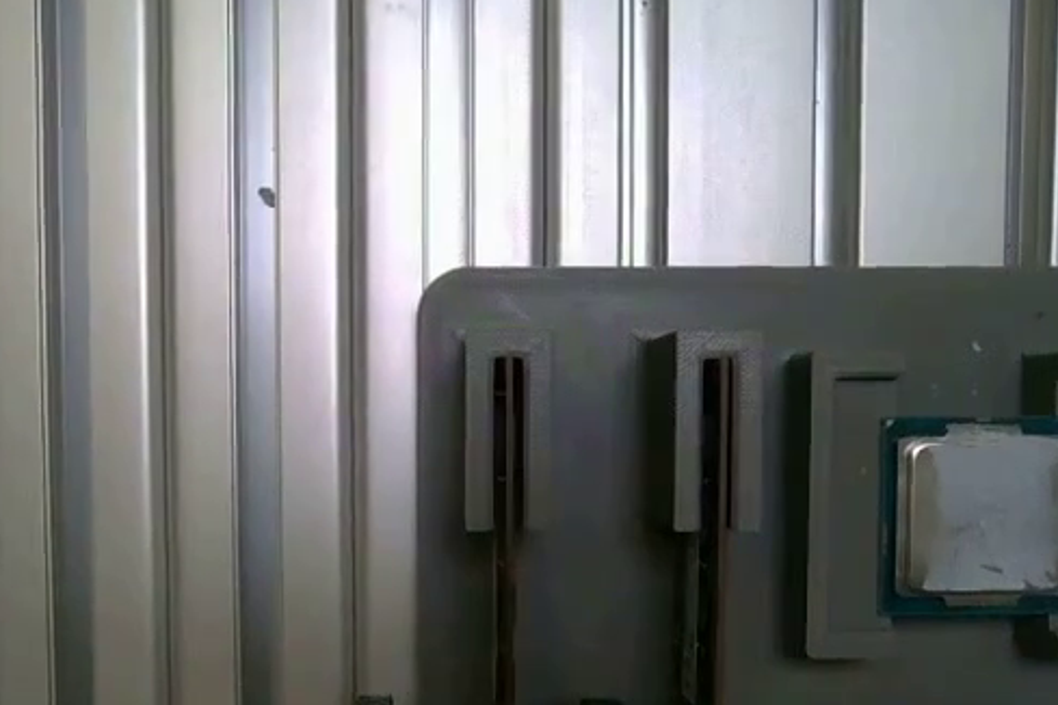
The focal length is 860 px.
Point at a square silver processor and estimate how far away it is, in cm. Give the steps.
Position in the image: (985, 530)
Edge pixels: (983, 602), (987, 427)
Apparent span = sqrt((987 - 983)^2 + (602 - 427)^2) = 175 px
True span: about 3.3 cm
Depth = focal length * true span / apparent span = 860 * 3.3 / 175 = 16.2 cm
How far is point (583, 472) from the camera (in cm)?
16.7
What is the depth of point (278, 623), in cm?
17.7
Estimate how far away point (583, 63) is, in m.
0.172
